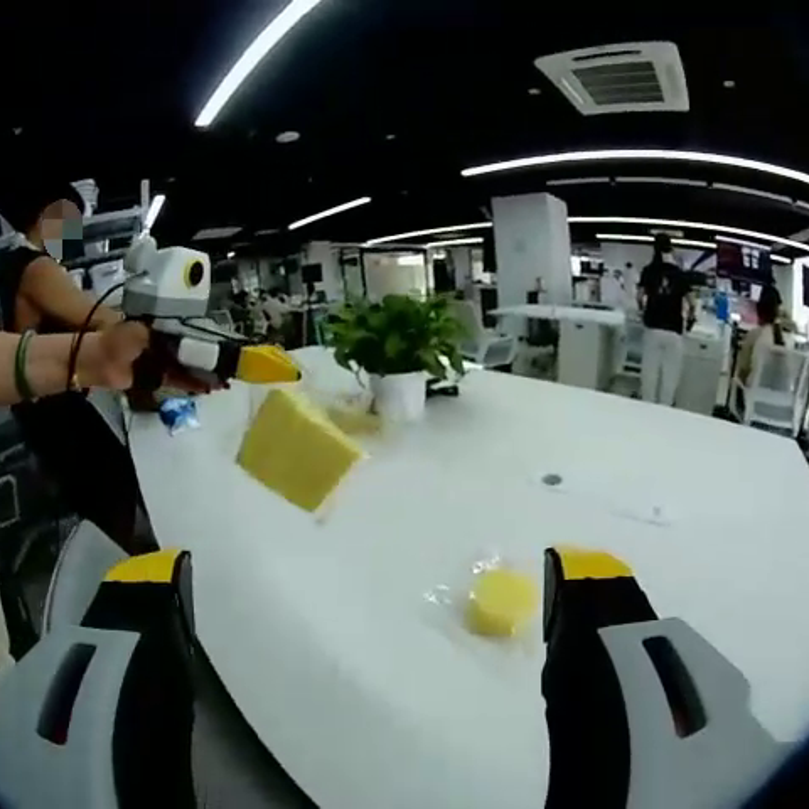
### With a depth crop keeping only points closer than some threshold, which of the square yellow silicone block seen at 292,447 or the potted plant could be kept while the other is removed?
the square yellow silicone block

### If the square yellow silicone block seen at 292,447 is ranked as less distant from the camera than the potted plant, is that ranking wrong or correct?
correct

